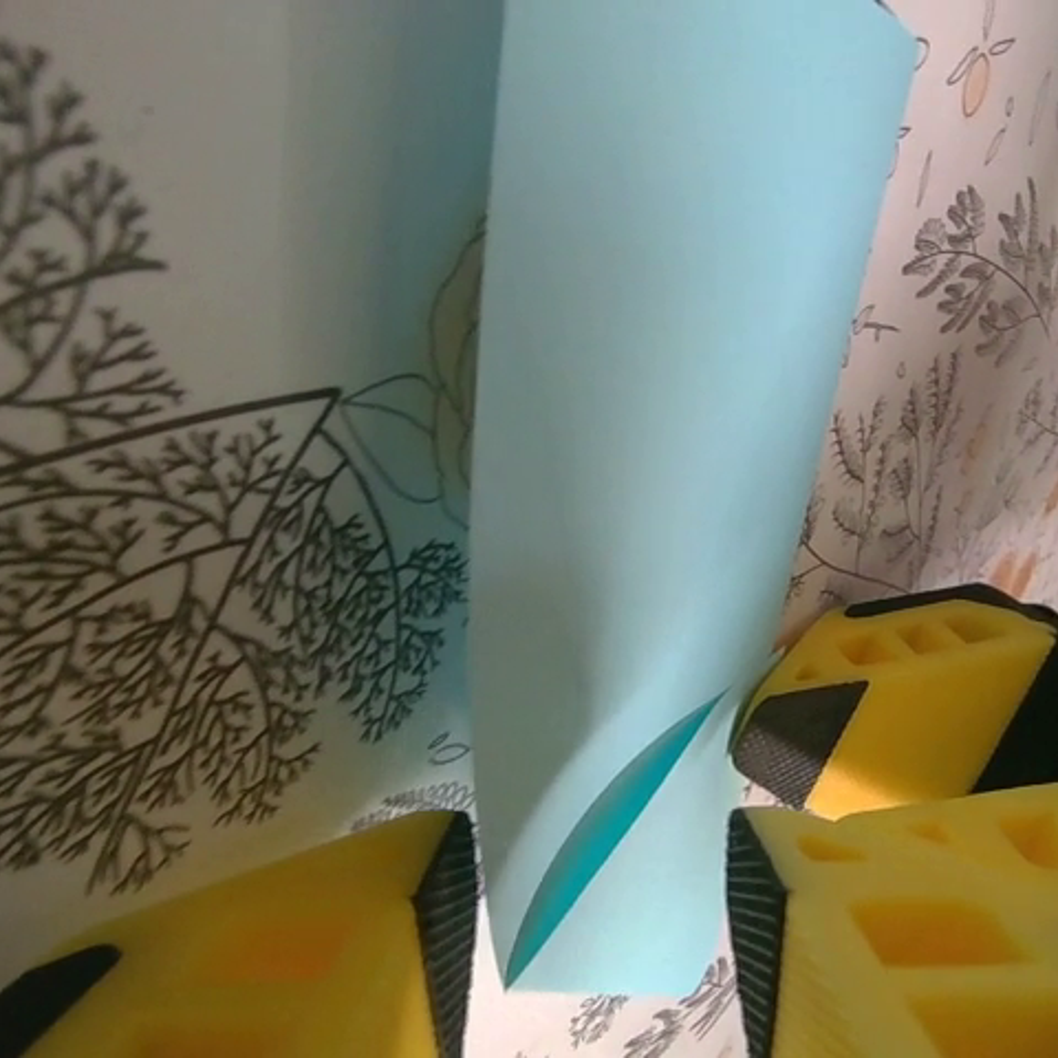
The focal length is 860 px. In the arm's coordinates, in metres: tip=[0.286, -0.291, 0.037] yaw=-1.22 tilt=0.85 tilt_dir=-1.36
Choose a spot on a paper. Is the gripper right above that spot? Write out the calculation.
Paper: pixel (693, 153)
Spot straight below the gripper: (515, 783)
Offset right in the image ≈ 0.025 m
Offset up in the image ≈ 0.066 m
Image right, in the arm's axes = (cos(yaw), sin(yaw)) = (cos(-1.22), sin(-1.22)) = (0.344, -0.939)
Image up, in the arm's axes = (-sin(yaw), cos(yaw)) = (0.939, 0.344)
Move = offset right × image right + offset up × image up = 0.025 × (0.344, -0.939) + 0.066 × (0.939, 0.344) = (0.071, -0.001) m
New position = tip + move = (0.286, -0.291) + (0.071, -0.001) = (0.357, -0.292) m
Distance to move = √(0.071² + (-0.001)²) = 0.071 m
Lined up (within 0.02 m)? 0.071 ≥ 0.02, so no
